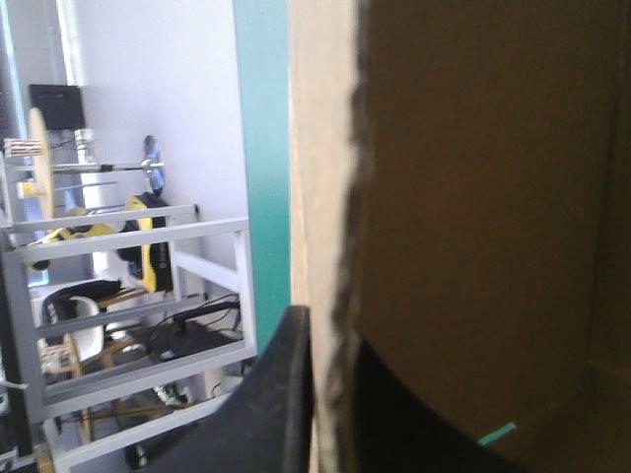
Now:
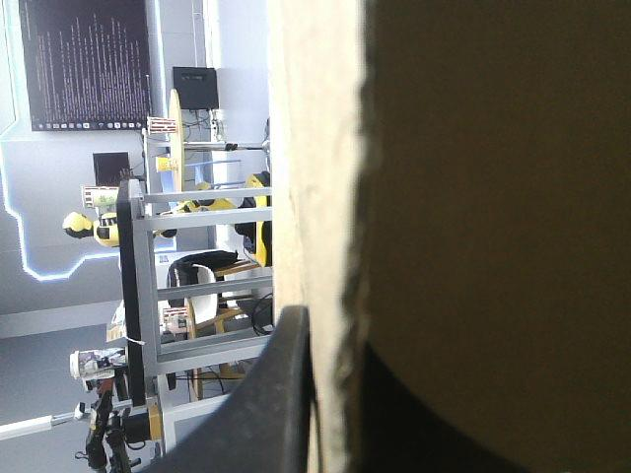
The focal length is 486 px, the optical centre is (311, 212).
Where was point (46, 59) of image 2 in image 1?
out of view
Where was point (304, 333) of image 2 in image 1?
on the gripper
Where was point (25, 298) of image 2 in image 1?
out of view
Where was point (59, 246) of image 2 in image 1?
out of view
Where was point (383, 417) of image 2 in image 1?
on the gripper
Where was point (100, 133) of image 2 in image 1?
out of view
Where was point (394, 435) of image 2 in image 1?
on the gripper
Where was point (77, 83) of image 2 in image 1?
out of view
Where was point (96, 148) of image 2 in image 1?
out of view
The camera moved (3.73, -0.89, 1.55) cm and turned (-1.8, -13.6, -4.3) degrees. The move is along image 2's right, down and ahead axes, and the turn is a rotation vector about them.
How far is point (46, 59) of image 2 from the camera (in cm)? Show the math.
In image 1: out of view, so can't triangulate
Depth by eye ≈ 409.8 cm
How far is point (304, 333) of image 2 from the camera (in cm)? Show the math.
In image 1: it moves with the camera, so can't triangulate
Depth by eye ≈ 10.0 cm
